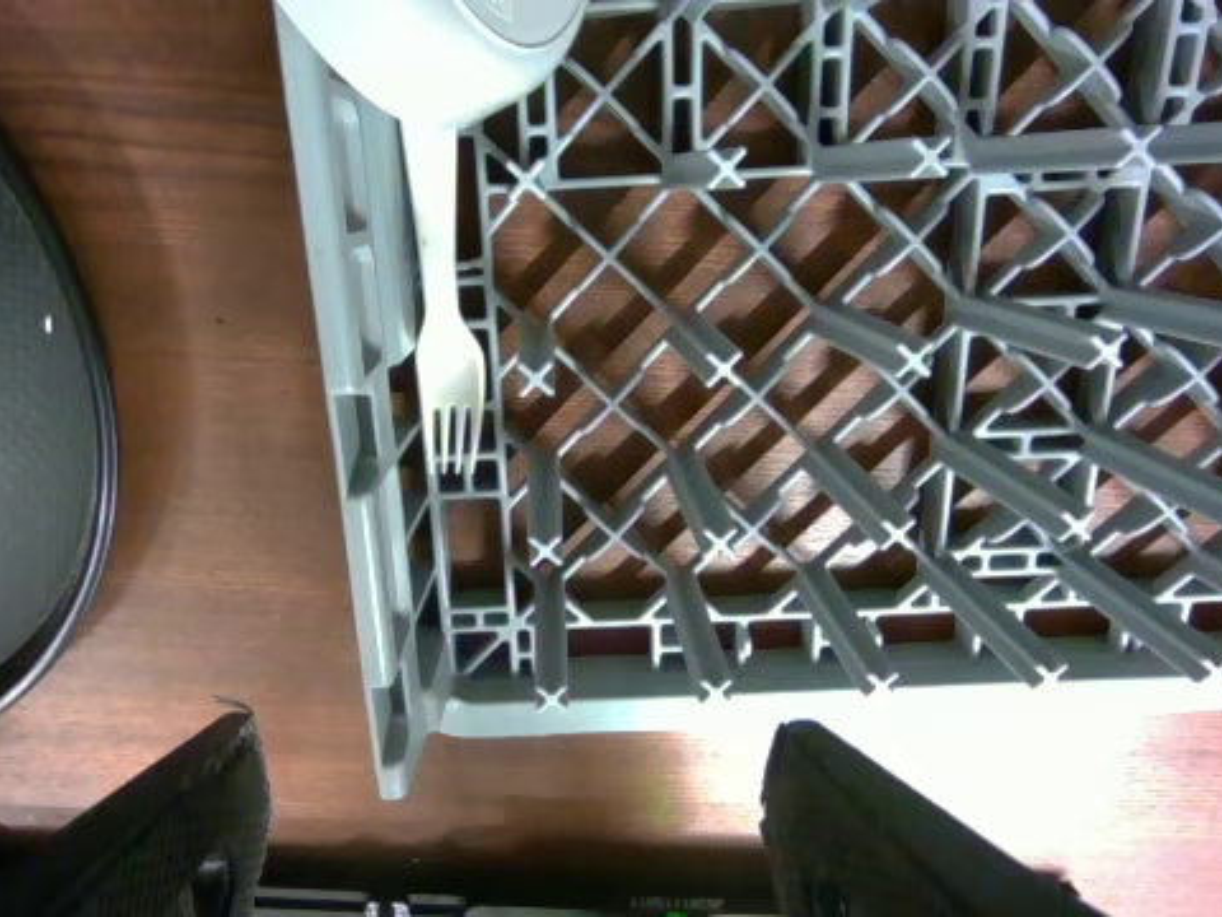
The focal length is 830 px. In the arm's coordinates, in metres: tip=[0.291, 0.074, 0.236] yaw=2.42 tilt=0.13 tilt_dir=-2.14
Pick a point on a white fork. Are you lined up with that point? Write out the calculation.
White fork: at (449, 357)
Where the gripper would land: (532, 364)
Offset right in the picture ~ -0.030 m
Offset up in the picture ~ 0.008 m
Picture right, in the arm's axes = (cos(yaw), sin(yaw)) = (cos(2.42), sin(2.42)) = (-0.751, 0.661)
Picture up, in the arm's axes = (-sin(yaw), cos(yaw)) = (-0.661, -0.751)
Move = offset right * picture right + offset up * picture up = -0.030 * (-0.751, 0.661) + 0.008 * (-0.661, -0.751) = (0.017, -0.026) m
New position = tip + move = (0.291, 0.074) + (0.017, -0.026) = (0.308, 0.048) m
Distance to move = sqrt(0.017**2 + (-0.026)**2) = 0.031 m
Lined up (within 0.02 m)? 0.031 >= 0.02, so no
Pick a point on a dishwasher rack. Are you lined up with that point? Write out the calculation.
Dishwasher rack: at (859, 666)
Where the gripper would land: (532, 364)
Offset right in the picture ~ 0.108 m
Offset up in the picture ~ -0.082 m
Picture right, in the arm's axes = (cos(yaw), sin(yaw)) = (cos(2.42), sin(2.42)) = (-0.751, 0.661)
Picture up, in the arm's axes = (-sin(yaw), cos(yaw)) = (-0.661, -0.751)
Move = offset right * picture right + offset up * picture up = 0.108 * (-0.751, 0.661) + (-0.082) * (-0.661, -0.751) = (-0.027, 0.133) m
New position = tip + move = (0.291, 0.074) + (-0.027, 0.133) = (0.264, 0.207) m
Distance to move = sqrt((-0.027)**2 + 0.133**2) = 0.136 m
Lined up (within 0.02 m)? 0.136 >= 0.02, so no
